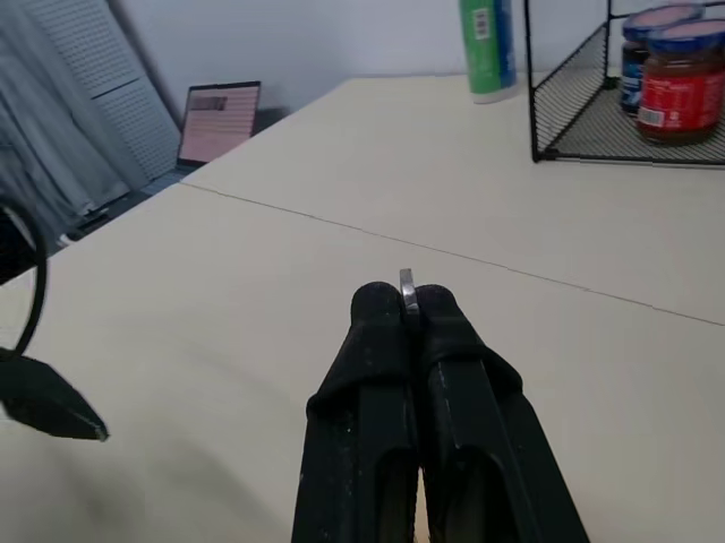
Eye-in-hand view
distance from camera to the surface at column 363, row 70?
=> 771 mm.
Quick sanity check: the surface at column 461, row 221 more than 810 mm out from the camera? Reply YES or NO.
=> NO.
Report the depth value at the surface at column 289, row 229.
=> 431 mm.
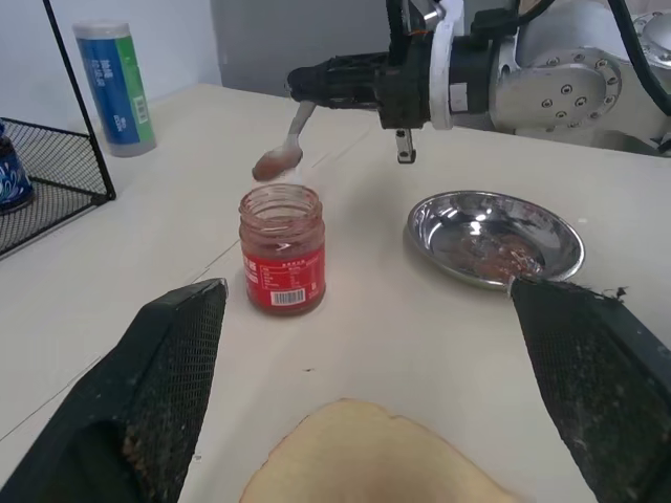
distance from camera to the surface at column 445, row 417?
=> 232 mm.
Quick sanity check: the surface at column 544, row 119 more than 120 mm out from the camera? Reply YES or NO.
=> YES.
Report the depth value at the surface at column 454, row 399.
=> 241 mm.
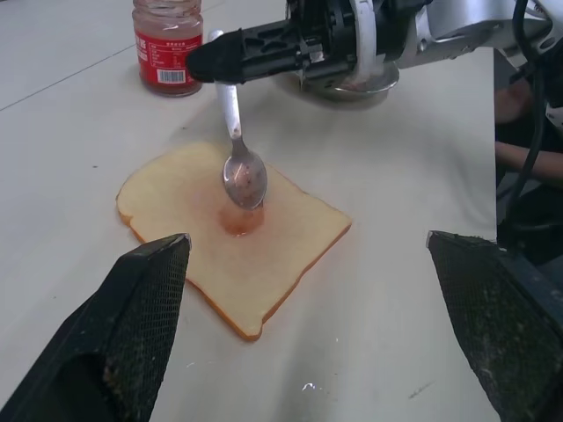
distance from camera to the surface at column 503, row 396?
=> 69 mm.
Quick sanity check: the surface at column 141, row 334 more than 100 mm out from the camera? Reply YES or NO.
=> NO.
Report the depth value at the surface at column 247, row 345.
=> 183 mm.
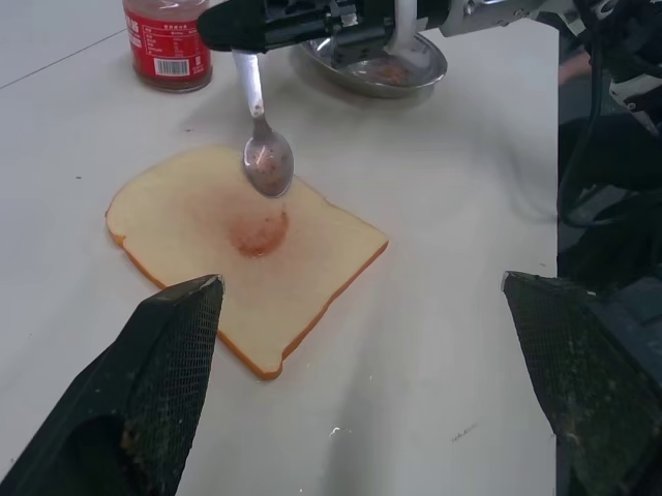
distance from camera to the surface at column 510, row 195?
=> 303 mm.
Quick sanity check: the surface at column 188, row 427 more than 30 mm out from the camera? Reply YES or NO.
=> YES.
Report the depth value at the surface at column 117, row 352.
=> 65 mm.
